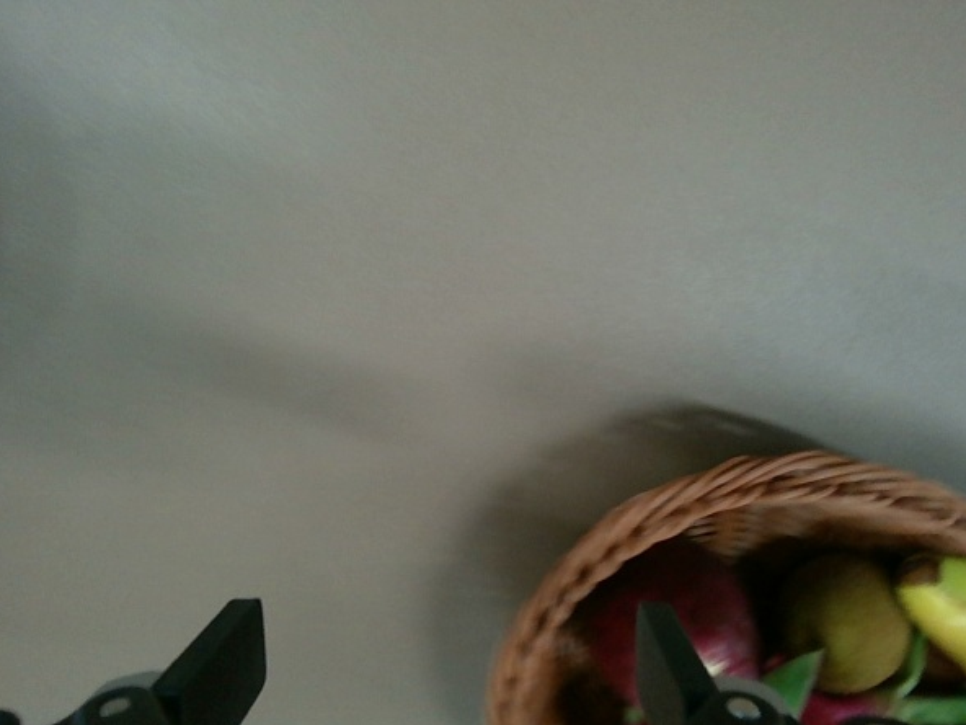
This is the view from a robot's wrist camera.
Would cropping away the left half of this picture keep the banana near (x=953, y=596) in view? Answer in JSON.
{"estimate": "yes"}
Taking max over x of the image's centre point and the banana near (x=953, y=596), which would be picked, the centre or the object? Answer in JSON.
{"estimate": "the object"}
